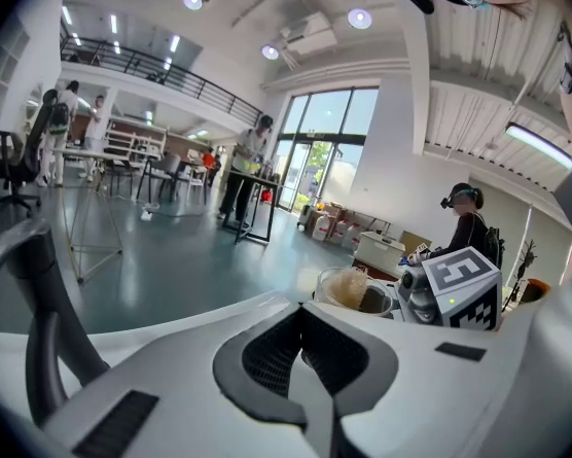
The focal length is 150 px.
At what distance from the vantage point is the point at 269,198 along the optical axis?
5.160 m

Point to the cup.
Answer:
(348, 289)

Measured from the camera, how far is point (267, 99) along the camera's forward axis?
17.868 ft

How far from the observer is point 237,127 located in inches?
200.67

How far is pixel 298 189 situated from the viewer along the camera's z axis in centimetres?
480.3

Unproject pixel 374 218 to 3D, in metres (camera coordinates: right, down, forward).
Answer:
(1.746, -0.197, 2.765)

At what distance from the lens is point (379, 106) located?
9.256 ft

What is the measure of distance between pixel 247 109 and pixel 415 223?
678.1cm

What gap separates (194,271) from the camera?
1.047 metres

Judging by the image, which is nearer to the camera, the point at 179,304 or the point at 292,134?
the point at 179,304

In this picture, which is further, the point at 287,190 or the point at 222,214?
the point at 287,190

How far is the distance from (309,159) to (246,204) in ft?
12.017

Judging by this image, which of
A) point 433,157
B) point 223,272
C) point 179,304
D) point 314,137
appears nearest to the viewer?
point 179,304

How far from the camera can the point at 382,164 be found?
2949 millimetres

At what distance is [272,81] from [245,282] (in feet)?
23.450

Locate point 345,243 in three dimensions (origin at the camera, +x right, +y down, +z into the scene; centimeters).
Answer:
(119.0, 29.8, 299.3)

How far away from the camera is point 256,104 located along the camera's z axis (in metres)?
5.333

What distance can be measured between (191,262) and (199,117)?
5.700 m
